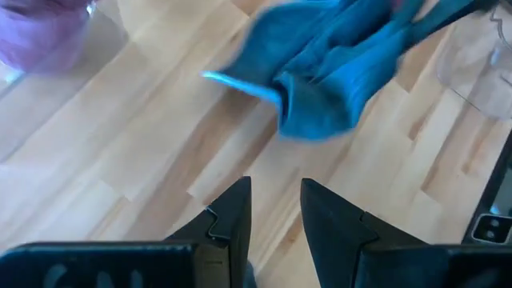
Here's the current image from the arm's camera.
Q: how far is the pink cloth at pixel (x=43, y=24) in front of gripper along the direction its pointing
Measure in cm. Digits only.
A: 16.5
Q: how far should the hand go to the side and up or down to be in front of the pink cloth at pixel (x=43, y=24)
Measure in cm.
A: left: 21.0; up: 8.0
